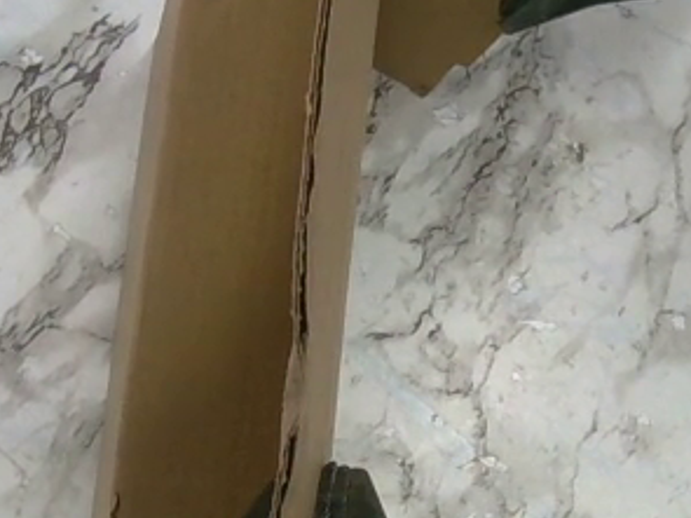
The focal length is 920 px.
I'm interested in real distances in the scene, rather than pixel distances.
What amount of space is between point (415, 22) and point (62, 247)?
0.445ft

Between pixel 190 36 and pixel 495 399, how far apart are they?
0.17 metres

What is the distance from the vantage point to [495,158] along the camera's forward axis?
356mm

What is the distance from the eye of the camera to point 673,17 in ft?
1.31

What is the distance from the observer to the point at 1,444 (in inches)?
10.87

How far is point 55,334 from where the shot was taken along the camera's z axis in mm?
290

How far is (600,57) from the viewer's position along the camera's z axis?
1.258 feet

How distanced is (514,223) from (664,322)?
0.07 meters

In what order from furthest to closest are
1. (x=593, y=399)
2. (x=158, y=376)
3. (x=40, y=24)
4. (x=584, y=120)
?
(x=584, y=120), (x=593, y=399), (x=40, y=24), (x=158, y=376)

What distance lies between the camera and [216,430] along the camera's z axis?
0.20 meters

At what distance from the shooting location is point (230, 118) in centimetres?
22.6

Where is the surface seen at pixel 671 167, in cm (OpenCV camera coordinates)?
(13.4, -3.7, 38.1)

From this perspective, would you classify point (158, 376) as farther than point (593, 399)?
No

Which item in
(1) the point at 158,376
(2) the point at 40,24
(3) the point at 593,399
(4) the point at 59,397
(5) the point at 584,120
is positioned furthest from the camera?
(5) the point at 584,120

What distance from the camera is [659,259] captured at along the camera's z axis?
36.8cm

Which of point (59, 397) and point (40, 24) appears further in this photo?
point (40, 24)

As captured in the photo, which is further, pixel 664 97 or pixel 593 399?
pixel 664 97

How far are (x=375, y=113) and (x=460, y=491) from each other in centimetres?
14.0

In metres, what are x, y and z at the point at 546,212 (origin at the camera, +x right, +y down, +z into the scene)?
(0.077, -0.017, 0.357)

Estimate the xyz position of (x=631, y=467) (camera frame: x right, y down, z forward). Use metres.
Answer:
(0.109, 0.079, 0.340)

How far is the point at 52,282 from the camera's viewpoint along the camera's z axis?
294mm

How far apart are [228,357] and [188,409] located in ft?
0.05

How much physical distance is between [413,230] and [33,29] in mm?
145
